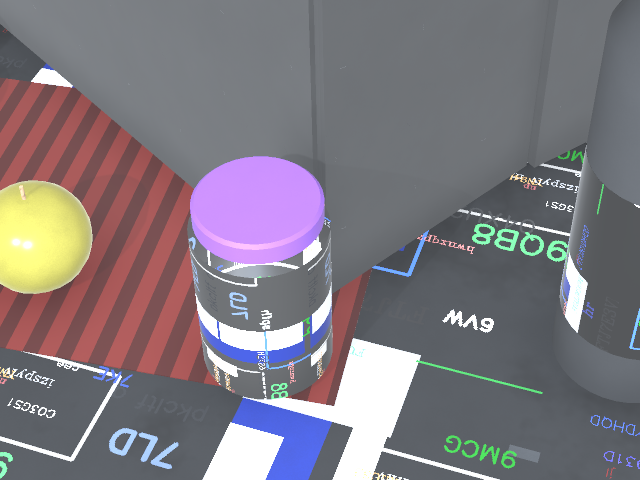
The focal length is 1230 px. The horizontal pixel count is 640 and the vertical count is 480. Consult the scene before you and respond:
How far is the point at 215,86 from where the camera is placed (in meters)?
0.757

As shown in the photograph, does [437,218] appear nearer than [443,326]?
No

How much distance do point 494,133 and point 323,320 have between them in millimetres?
198

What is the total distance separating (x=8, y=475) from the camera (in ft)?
2.287

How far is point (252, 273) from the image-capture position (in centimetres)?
64.8

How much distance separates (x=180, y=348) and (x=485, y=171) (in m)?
0.241

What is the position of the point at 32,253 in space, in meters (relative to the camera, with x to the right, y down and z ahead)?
(-0.174, 0.008, 0.748)

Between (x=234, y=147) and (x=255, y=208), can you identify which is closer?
(x=255, y=208)

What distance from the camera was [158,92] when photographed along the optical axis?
827 mm

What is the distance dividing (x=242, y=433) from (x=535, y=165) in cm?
29.6

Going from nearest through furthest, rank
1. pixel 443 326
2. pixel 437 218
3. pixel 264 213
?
pixel 264 213 < pixel 443 326 < pixel 437 218

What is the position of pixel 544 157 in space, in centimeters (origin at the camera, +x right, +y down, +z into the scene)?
(15.7, -5.8, 86.3)

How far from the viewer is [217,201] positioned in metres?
0.660

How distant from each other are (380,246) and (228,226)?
0.174m

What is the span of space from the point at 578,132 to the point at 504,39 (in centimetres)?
13.6

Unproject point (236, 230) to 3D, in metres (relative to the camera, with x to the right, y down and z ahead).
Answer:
(-0.044, -0.005, 0.644)

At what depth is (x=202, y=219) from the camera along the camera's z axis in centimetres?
65.0

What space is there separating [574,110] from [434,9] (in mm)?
194

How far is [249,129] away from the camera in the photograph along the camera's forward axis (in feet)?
2.460

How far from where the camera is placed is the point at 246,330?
0.679 meters

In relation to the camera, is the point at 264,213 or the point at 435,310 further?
the point at 435,310

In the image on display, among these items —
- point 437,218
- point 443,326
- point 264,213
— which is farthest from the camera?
point 437,218

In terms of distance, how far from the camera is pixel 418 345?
75.8 cm
